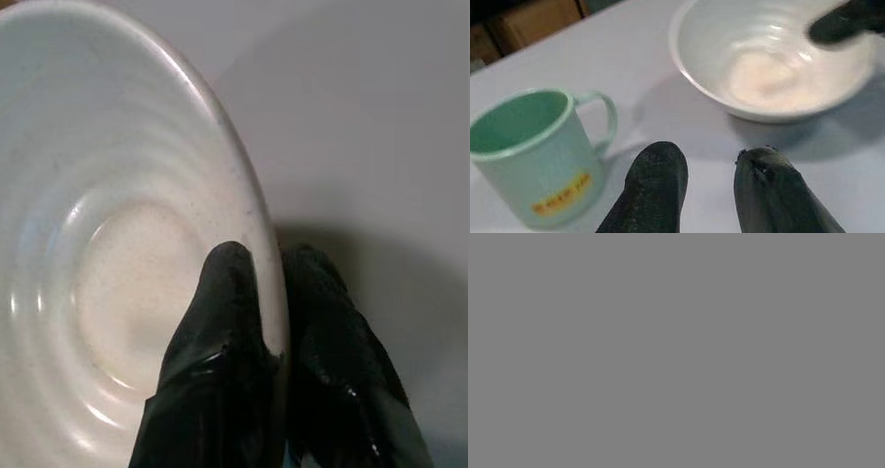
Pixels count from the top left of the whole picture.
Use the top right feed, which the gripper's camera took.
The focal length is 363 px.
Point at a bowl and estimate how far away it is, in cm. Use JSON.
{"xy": [768, 50], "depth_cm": 35.0}
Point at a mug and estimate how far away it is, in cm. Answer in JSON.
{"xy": [538, 153], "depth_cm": 23.8}
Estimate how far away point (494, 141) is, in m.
0.28
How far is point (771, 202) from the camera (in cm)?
7.0
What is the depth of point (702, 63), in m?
0.33
